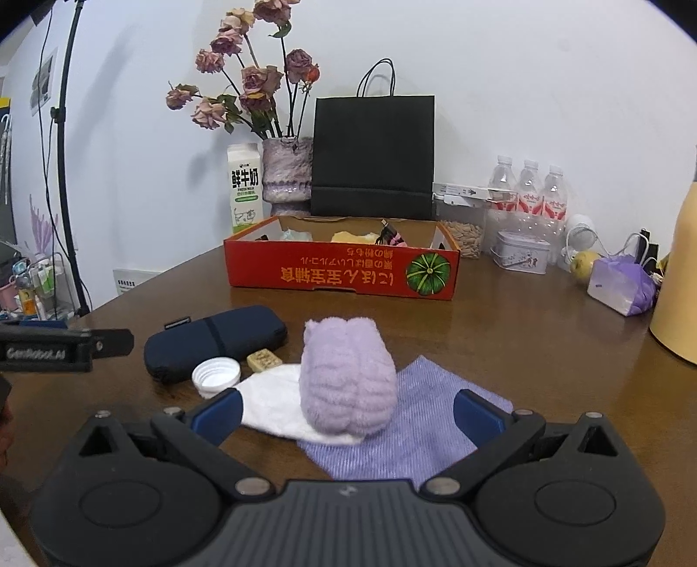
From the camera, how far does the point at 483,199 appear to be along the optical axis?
530 mm

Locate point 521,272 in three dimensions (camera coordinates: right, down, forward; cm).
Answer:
(32.8, -8.1, 55.4)

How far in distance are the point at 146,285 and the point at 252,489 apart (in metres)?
0.548

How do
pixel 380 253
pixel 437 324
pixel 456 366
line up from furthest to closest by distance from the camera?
pixel 380 253 > pixel 437 324 > pixel 456 366

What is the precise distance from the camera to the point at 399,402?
0.771 ft

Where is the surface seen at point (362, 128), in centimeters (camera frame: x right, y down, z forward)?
(2.6, -36.8, 56.6)

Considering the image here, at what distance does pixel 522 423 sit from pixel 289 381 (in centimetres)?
19.1

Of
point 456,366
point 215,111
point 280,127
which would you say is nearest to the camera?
point 456,366

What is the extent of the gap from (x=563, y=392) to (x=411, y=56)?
2.369 ft

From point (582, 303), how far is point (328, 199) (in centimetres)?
52.4

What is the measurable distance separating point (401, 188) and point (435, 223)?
0.314 feet

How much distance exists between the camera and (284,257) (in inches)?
16.70

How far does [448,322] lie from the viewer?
1.204 ft

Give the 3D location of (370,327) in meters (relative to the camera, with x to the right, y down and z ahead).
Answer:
(0.015, 0.009, 0.229)

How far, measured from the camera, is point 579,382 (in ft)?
0.834

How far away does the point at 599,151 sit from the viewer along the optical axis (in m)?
0.503

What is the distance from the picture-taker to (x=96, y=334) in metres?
0.140

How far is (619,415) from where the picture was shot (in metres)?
0.204

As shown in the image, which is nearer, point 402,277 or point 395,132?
point 402,277

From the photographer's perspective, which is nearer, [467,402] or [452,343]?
[467,402]

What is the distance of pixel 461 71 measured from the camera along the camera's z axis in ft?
1.753

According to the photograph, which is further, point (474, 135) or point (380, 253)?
point (474, 135)

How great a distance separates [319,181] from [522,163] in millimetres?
452
